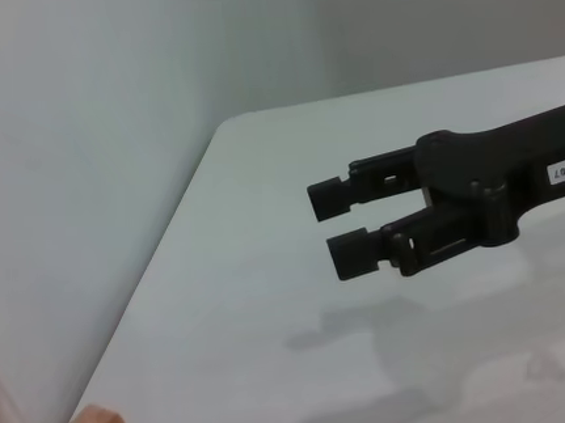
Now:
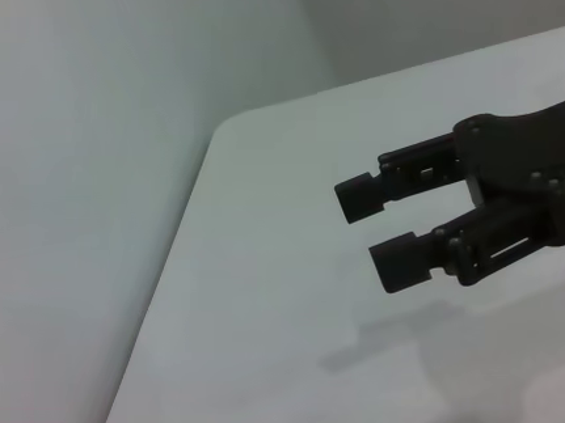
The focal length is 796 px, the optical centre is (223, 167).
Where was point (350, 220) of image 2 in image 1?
[320, 218]
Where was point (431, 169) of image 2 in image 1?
[395, 177]
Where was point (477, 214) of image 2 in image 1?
[422, 214]
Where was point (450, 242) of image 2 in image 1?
[394, 237]
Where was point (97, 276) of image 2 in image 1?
[94, 253]
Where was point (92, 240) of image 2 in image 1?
[92, 219]
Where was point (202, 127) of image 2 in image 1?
[204, 125]
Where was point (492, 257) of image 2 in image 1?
[431, 254]
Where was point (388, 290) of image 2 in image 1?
[341, 277]
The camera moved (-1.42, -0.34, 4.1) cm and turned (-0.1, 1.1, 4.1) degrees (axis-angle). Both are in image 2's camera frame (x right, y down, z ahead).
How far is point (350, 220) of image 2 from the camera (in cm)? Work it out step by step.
Same point in image 1: (320, 218)
Lens distortion: small
Corrected for the turn = (320, 218) rotated by (0.1, -1.1, -4.1) degrees = (308, 210)
Parallax in x = 308 − 350 = -42 px
Pixels from centre = 308 − 223 = 85 px
Depth = (focal length × move right − pixels from centre × move ahead) ÷ parallax = (796 × (-1.42) − 85 × 4.1) ÷ (-42) = (-1130.32 − 348.5) ÷ (-42) = -1478.82 ÷ (-42) = 35.2 cm
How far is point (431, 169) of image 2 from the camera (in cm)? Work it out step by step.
Same point in image 1: (395, 177)
Lens distortion: small
Corrected for the turn = (395, 177) rotated by (0.1, -1.1, -4.1) degrees = (379, 164)
Parallax in x = 379 − 431 = -52 px
Pixels from centre = 379 − 223 = 156 px
Depth = (focal length × move right − pixels from centre × move ahead) ÷ parallax = (796 × (-1.42) − 156 × 4.1) ÷ (-52) = (-1130.32 − 639.6) ÷ (-52) = -1769.92 ÷ (-52) = 34.0 cm
